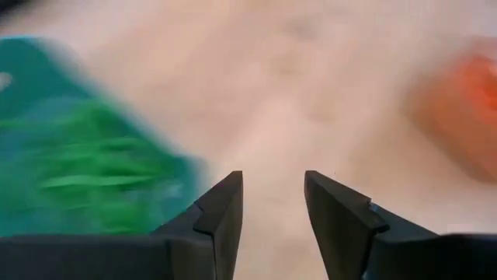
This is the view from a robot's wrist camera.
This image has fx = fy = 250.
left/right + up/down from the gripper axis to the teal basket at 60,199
You'd move 14.3 cm left and 4.2 cm down.

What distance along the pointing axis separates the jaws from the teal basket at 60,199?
5.3 cm along the approach axis.

